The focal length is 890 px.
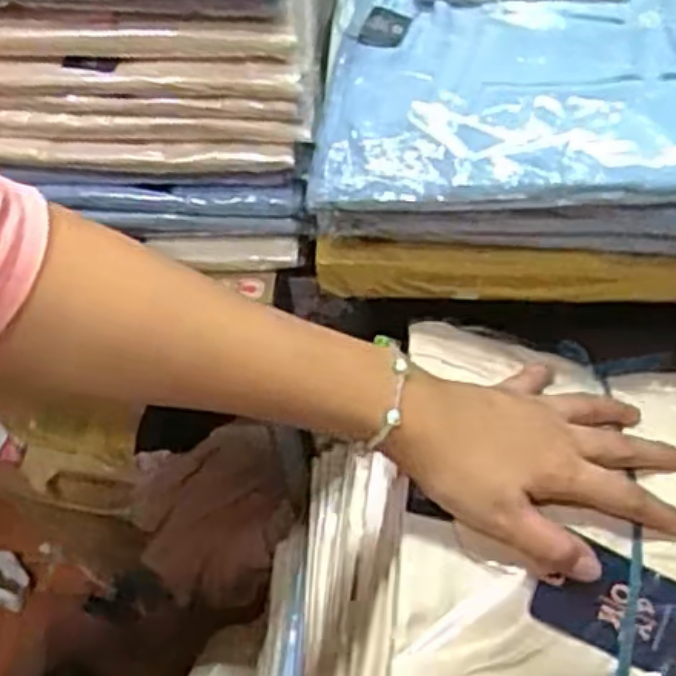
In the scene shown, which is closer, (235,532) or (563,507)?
(563,507)

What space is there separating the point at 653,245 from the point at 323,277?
0.185 meters

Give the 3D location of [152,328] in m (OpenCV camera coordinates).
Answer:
(-0.076, -0.004, 0.369)

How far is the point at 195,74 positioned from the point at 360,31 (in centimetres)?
10.3

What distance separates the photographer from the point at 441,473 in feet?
1.362

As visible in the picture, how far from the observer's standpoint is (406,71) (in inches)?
18.34

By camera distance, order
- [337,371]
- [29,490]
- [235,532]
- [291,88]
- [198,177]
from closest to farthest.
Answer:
[337,371]
[291,88]
[198,177]
[235,532]
[29,490]

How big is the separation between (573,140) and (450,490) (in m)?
0.182

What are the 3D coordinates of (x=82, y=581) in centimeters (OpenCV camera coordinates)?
(-37.1, 35.2, 134.4)

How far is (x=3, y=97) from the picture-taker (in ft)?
1.432

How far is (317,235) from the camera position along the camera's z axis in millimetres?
509

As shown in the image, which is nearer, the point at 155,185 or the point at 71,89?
the point at 71,89

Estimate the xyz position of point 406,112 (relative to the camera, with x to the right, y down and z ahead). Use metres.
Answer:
(0.035, -0.116, 0.455)

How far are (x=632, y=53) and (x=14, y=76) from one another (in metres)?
0.309

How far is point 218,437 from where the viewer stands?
2.838 ft

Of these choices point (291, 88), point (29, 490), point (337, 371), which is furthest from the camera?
point (29, 490)

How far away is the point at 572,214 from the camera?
17.97 inches

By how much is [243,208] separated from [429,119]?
0.373ft

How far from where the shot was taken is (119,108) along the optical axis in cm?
43.8

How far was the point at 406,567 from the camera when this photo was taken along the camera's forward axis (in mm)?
432

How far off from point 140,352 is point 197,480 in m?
0.523

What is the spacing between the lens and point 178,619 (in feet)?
4.210

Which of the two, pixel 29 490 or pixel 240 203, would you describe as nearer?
pixel 240 203
